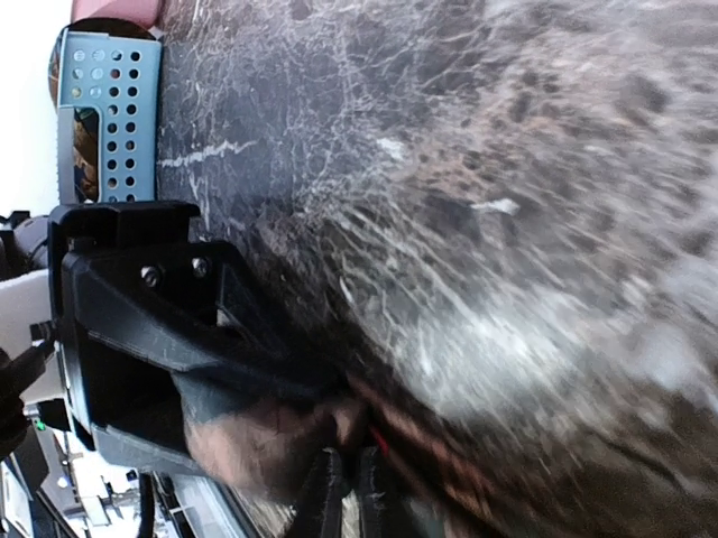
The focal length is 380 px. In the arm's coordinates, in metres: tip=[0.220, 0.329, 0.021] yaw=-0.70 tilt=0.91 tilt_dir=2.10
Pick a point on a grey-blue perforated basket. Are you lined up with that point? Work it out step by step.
Grey-blue perforated basket: pixel (108, 73)
Where the gripper would land, going straight down: (380, 448)
Error right in the picture: about -0.240 m
Error up in the picture: about 0.175 m
Picture right, in the arm's axes = (cos(yaw), sin(yaw)) = (cos(-0.70), sin(-0.70)) = (0.765, -0.644)
Picture up, in the arm's axes = (-sin(yaw), cos(yaw)) = (0.644, 0.765)
Move = error right * picture right + error up * picture up = -0.240 * (0.765, -0.644) + 0.175 * (0.644, 0.765) = (-0.071, 0.288) m
Target = tip + move = (0.220, 0.329) + (-0.071, 0.288) = (0.149, 0.617) m
Length of the move = sqrt((-0.071)^2 + 0.288^2) = 0.297 m
Lined up (within 0.02 m)? 0.297 >= 0.02, so no
